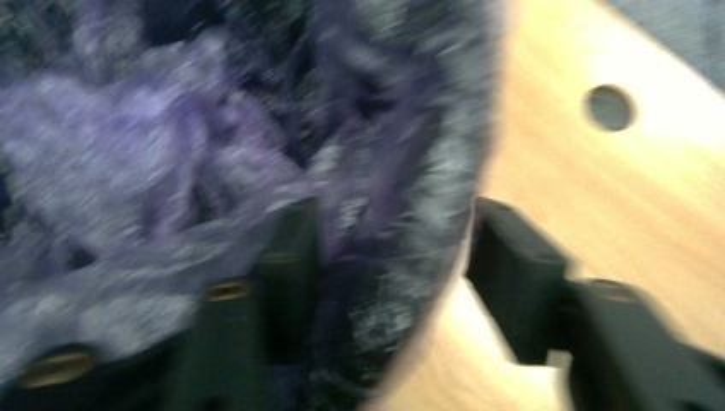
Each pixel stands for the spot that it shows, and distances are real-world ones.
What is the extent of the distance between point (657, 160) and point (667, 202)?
42mm

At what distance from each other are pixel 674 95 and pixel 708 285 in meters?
0.185

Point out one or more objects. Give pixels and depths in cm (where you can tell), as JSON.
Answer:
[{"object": "table", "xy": [616, 189], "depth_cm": 34.6}, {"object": "crumpled bag", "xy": [171, 172]}]

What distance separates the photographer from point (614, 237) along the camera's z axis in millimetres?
337

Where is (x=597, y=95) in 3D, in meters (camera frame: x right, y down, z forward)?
(0.236, -0.110, 0.369)

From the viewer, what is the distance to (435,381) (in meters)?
0.315

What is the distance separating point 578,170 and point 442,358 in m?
0.216

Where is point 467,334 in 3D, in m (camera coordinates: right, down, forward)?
(0.092, 0.112, 0.321)

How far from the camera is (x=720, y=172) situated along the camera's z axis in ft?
1.147

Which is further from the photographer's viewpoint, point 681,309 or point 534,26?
point 534,26

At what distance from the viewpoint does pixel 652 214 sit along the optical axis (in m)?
0.341

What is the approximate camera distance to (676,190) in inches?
13.61

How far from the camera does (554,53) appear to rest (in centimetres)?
37.6

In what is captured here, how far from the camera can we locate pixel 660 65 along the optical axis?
1.225 feet

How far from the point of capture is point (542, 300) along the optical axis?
0.075 m

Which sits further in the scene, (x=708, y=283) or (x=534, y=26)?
(x=534, y=26)

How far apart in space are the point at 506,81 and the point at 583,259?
18.5 cm
